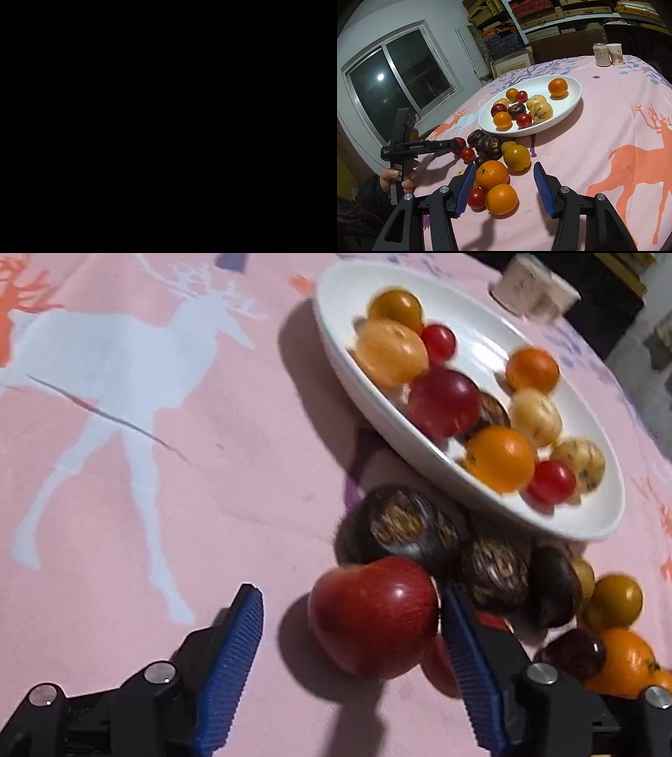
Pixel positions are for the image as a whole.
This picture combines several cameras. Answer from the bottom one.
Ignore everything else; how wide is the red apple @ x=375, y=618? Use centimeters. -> 3.8 cm
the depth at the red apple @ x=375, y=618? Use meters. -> 0.110 m
